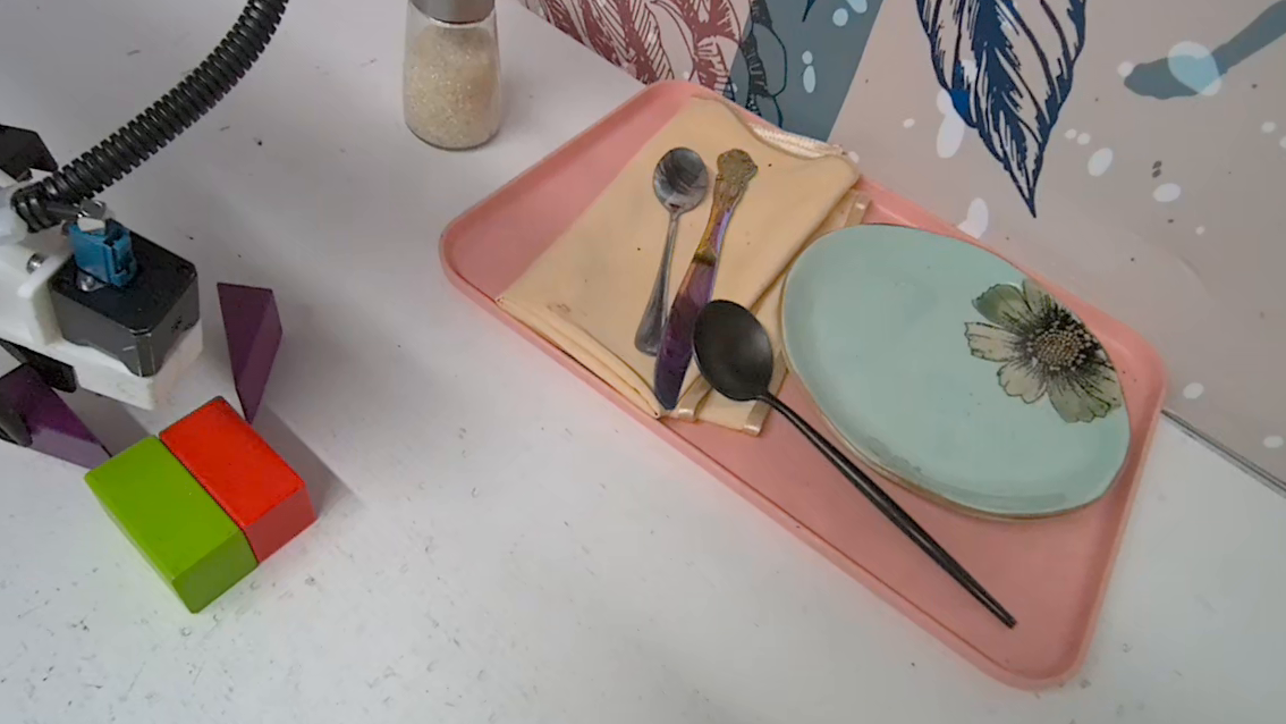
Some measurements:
The camera sees the knife at a depth of 518 millimetres.
The span of the green brick along its longest direction is 67 millimetres.
